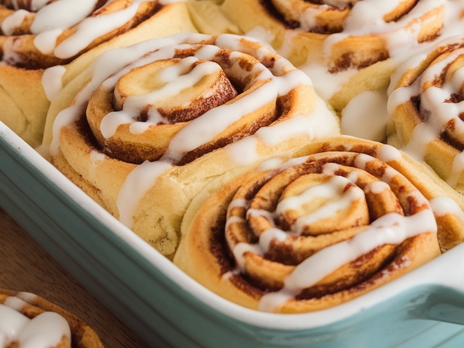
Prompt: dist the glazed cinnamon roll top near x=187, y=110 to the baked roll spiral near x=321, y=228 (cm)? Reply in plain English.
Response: Estimated: 6.1 centimeters.

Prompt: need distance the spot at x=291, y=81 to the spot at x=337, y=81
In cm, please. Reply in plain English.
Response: I'd say 3.0 centimeters.

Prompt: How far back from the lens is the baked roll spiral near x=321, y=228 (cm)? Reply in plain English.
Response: Approximately 44.3 centimeters.

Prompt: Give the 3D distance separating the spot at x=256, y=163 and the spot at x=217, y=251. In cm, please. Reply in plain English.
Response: Around 3.5 centimeters, point to point.

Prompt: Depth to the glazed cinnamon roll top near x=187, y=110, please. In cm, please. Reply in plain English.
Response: Estimated at 47.8 centimeters.

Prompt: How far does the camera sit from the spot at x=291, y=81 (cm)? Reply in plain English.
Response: I'd estimate 49.3 centimeters.

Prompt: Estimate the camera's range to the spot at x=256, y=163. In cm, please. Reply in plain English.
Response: 47.6 centimeters.

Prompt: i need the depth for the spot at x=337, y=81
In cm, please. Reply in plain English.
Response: Approximately 51.9 centimeters.

